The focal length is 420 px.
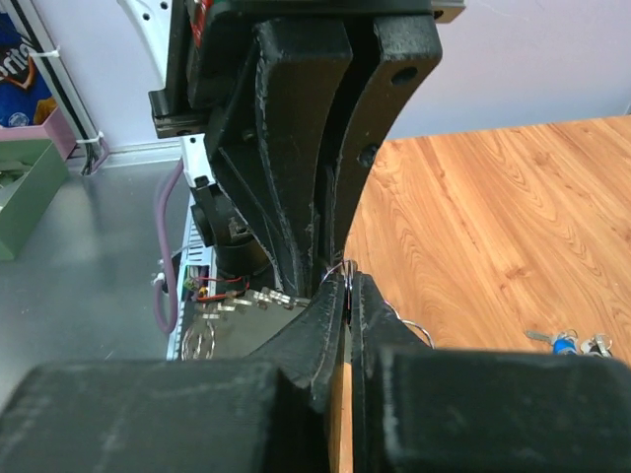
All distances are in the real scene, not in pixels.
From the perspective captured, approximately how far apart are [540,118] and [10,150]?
92.0 cm

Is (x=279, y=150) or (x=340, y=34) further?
(x=279, y=150)

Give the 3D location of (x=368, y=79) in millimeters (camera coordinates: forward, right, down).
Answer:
(109, 14, -41)

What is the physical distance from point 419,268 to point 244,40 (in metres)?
0.456

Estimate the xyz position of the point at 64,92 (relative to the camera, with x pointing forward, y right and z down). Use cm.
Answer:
(66.2, -37.7, -21.8)

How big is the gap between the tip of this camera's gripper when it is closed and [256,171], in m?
0.052

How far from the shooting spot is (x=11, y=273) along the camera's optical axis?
56.2cm

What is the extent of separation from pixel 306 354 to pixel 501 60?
0.772m

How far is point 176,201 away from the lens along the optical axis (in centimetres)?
64.7

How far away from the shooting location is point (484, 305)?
18.79 inches

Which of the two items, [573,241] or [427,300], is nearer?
[427,300]

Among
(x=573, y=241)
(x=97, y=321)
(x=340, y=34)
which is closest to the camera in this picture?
(x=340, y=34)

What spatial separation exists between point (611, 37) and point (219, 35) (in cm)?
85.2

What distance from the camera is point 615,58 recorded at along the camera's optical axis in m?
0.715

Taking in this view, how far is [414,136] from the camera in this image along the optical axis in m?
0.789

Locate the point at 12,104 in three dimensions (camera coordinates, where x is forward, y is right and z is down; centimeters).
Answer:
(67.0, -45.7, -19.9)

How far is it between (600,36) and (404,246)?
1.754 feet

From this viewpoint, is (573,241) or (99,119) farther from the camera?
(99,119)

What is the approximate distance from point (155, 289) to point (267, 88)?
468 mm

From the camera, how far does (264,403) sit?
0.111 ft

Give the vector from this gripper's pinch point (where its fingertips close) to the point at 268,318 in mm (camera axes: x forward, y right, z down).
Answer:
(255, -49, 61)

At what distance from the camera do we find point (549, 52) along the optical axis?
0.697m

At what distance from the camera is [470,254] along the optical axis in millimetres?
534

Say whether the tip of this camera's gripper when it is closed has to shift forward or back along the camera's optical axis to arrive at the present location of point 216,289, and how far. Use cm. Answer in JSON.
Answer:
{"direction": "forward", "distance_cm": 36.5}

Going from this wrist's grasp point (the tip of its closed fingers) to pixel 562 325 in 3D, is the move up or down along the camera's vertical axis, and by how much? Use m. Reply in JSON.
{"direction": "down", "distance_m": 0.083}

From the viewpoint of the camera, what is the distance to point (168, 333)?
482 mm

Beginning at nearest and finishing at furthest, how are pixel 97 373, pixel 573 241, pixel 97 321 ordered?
pixel 97 373 < pixel 97 321 < pixel 573 241
